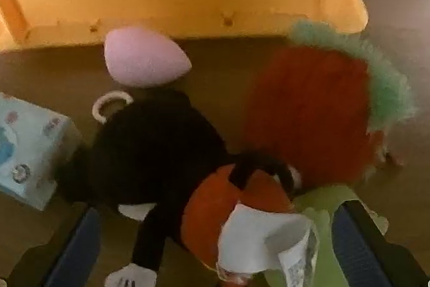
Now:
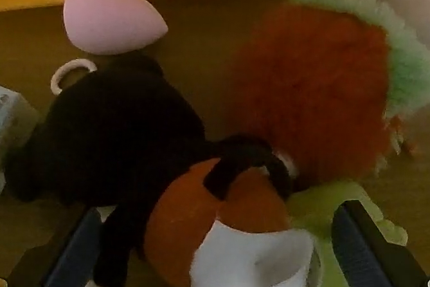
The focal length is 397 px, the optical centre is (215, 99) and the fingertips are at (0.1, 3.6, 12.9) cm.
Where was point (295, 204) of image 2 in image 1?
[298, 203]
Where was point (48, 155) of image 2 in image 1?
[98, 166]
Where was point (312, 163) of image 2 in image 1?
[311, 170]
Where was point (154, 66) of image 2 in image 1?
[183, 97]
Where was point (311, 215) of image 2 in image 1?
[310, 209]
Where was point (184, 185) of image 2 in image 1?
[211, 183]
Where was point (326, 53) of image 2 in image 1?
[319, 83]
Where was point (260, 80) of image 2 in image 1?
[268, 106]
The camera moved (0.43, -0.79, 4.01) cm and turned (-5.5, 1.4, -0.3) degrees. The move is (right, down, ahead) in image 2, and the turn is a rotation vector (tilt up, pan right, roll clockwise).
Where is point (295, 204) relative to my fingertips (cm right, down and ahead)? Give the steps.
In image 1: (298, 203)
Lens distortion: small
Without the rotation = (298, 203) rotated by (5.5, -1.4, 0.3) degrees = (286, 163)
Parallax in y = 163 - 204 = -41 px
Pixels from centre = 163 - 99 = 64 px
Depth = (focal length · move down - pixels from centre · move ahead) / parallax = (397 · (-0.79) - 64 · 4.01) / (-41) = (-313.63 - 256.64) / (-41) = -570.27 / (-41) = 13.9 cm
Right of the camera ≈ 2.9 cm
Down from the camera ≈ 3.8 cm
Offset = (right, down, depth) - fingertips = (2.9, 3.8, 13.9) - (0.1, 3.6, 12.9) = (2.8, 0.2, 1.0) cm
Between the fingers? maybe
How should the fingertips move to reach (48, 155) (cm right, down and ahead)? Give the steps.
In image 1: (98, 166)
Lens distortion: too large to triangulate
Depth by eye ≈ 13.7 cm
Right of the camera ≈ -6.2 cm
Down from the camera ≈ 2.1 cm
Offset = (right, down, depth) - fingertips = (-6.2, 2.1, 13.7) - (0.1, 3.6, 12.9) = (-6.3, -1.5, 0.8) cm
Between the fingers? no
